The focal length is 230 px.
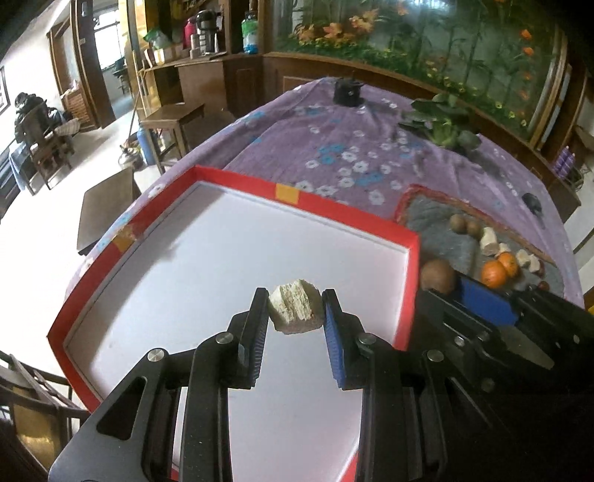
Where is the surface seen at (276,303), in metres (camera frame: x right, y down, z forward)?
(-0.008, 0.029, 0.104)

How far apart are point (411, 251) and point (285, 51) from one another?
1434mm

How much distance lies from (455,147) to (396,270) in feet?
1.143

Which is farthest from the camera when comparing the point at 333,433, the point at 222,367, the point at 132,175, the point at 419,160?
the point at 132,175

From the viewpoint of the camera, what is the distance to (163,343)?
14.2 centimetres

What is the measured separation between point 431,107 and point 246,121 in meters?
0.346

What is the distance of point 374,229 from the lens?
0.208 m

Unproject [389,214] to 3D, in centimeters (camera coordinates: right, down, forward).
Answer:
(11.1, -3.2, 25.1)

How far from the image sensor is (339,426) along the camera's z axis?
0.114 m

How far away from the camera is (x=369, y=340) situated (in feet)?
0.250

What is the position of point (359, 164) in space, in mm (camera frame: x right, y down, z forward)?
(93, -111, 305)

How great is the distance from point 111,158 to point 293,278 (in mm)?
2431

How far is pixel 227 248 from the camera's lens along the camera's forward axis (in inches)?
7.97

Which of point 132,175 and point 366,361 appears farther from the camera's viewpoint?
point 132,175

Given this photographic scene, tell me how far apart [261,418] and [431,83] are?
147.7 cm

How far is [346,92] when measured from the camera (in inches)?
16.53

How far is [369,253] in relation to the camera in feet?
0.679

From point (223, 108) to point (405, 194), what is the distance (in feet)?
4.746

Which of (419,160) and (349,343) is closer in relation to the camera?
(349,343)

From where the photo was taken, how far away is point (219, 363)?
2.60 inches

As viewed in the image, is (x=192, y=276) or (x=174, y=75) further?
(x=174, y=75)

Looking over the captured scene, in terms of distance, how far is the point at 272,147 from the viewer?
32.1 cm

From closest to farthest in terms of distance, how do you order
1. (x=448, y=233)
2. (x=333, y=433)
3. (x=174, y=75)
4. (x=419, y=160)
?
(x=333, y=433), (x=448, y=233), (x=419, y=160), (x=174, y=75)
